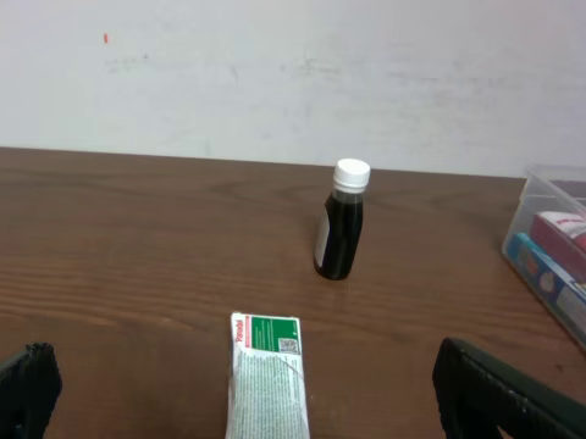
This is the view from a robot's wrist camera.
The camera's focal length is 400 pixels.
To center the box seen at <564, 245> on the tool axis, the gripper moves 303 mm right and 108 mm down.
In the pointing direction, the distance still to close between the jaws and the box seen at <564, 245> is 245 mm.
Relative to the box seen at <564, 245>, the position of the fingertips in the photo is lower.
